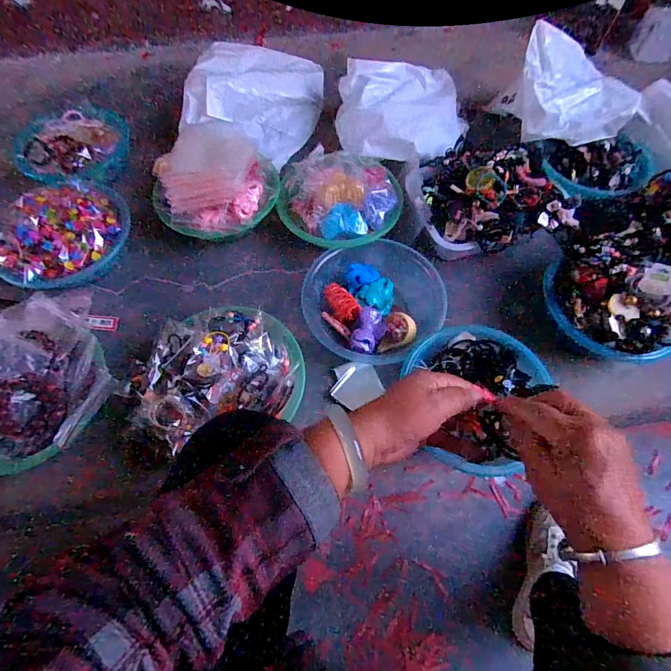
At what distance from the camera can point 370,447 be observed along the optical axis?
0.314 m

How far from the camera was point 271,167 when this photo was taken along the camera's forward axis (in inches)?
31.49

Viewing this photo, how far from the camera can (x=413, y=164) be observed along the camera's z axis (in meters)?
0.789

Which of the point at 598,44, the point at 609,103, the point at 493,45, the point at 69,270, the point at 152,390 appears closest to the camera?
the point at 152,390

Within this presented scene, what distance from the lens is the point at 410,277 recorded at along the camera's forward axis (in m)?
0.721

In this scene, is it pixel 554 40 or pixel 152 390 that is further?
pixel 554 40

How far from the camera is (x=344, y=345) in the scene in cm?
68.0

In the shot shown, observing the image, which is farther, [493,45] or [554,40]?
[493,45]

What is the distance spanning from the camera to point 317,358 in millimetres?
666

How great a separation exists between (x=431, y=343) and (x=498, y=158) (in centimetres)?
37.7

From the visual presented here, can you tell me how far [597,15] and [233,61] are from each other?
107.0 centimetres

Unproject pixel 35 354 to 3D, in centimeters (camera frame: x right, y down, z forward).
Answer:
(-44.5, 2.9, 57.5)

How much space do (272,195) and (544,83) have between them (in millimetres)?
597

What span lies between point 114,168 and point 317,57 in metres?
0.818

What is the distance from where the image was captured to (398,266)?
0.726 metres

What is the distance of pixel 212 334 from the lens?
0.574 metres

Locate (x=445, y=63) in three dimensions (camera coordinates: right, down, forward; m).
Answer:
(0.304, -0.749, 1.071)

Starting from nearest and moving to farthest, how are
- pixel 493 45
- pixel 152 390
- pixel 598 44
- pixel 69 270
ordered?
pixel 152 390 < pixel 69 270 < pixel 493 45 < pixel 598 44

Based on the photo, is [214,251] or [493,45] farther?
[493,45]

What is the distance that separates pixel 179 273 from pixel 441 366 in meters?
0.513

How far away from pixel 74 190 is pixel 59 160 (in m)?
0.122

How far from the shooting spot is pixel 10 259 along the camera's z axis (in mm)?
686

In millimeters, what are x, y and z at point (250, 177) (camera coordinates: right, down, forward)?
(-161, -299, 733)
